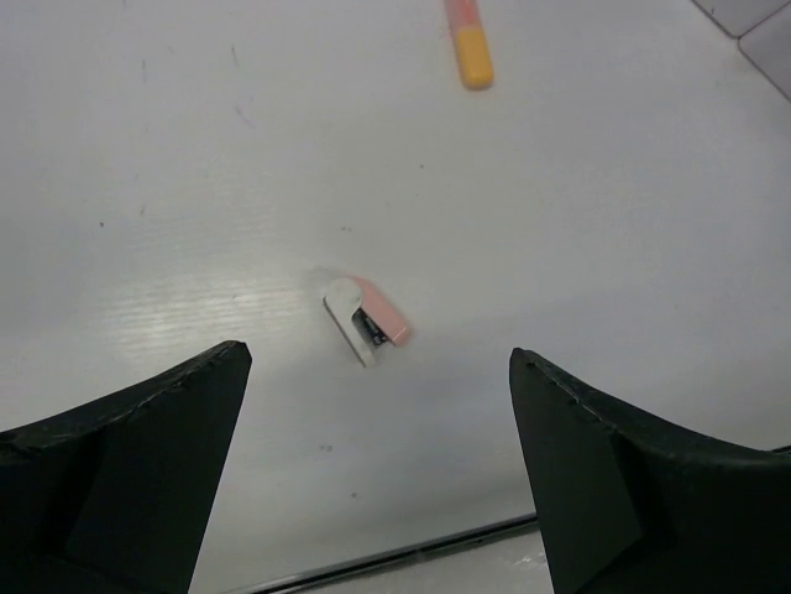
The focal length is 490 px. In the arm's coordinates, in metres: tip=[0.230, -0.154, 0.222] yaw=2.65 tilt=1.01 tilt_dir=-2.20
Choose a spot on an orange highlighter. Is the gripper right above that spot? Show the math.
Orange highlighter: at (473, 58)
Spot straight below the gripper: (328, 355)
Offset right in the image ≈ 0.105 m
Offset up in the image ≈ 0.228 m
Image right, in the arm's axes = (cos(yaw), sin(yaw)) = (cos(2.65), sin(2.65)) = (-0.882, 0.472)
Image up, in the arm's axes = (-sin(yaw), cos(yaw)) = (-0.472, -0.882)
Move = offset right × image right + offset up × image up = 0.105 × (-0.882, 0.472) + 0.228 × (-0.472, -0.882) = (-0.200, -0.152) m
Target = tip + move = (0.230, -0.154) + (-0.200, -0.152) = (0.030, -0.306) m
Distance to move = √((-0.200)² + (-0.152)²) = 0.251 m
Lined up (within 0.02 m)? 0.251 ≥ 0.02, so no
